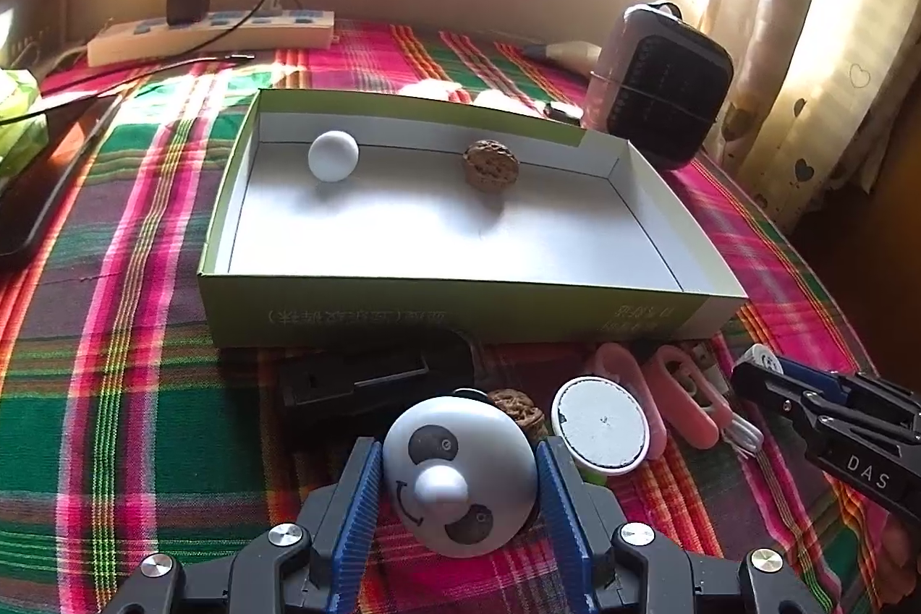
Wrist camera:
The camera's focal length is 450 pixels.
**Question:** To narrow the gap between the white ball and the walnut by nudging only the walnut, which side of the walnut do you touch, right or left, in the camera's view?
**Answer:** right

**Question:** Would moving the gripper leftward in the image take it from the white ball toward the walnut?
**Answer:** no

